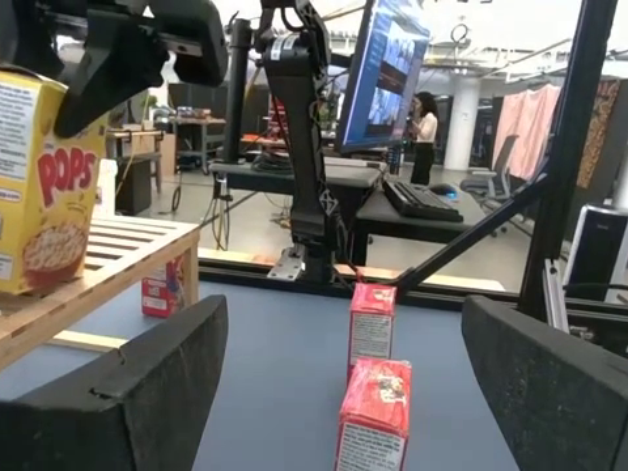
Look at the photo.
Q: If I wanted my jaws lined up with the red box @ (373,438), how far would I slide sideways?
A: Something like 2.8 centimeters right.
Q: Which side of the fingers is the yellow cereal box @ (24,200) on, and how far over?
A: Close to 16.9 centimeters left.
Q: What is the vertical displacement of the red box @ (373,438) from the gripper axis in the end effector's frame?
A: Should be 14.3 centimeters down.
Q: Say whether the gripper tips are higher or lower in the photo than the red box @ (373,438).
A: In the photo, the gripper tips appear higher than the red box @ (373,438).
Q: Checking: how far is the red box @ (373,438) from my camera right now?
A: 25.2 centimeters, roughly.
